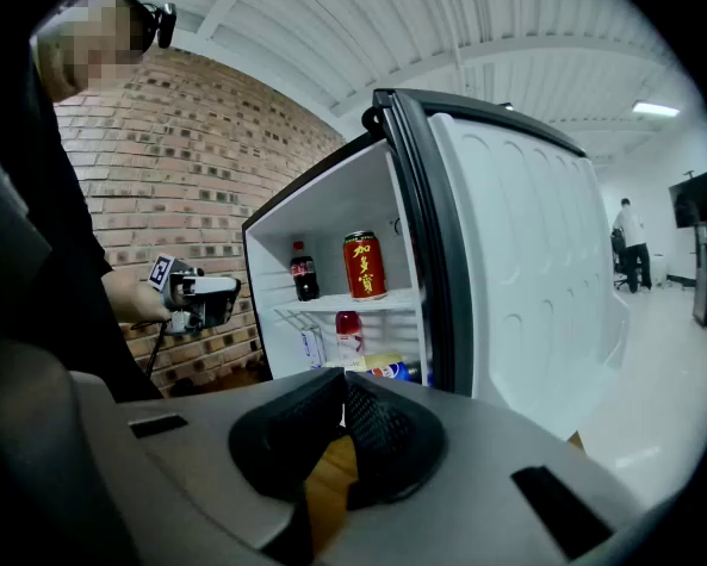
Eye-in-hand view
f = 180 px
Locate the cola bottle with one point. <304, 272>
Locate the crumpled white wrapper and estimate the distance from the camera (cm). I don't see any crumpled white wrapper in this image.
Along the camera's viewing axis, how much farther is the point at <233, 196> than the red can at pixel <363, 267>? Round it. 36 cm.
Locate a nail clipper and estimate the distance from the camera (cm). I don't see any nail clipper in this image.
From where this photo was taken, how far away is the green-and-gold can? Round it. This image doesn't seem to have a green-and-gold can in it.
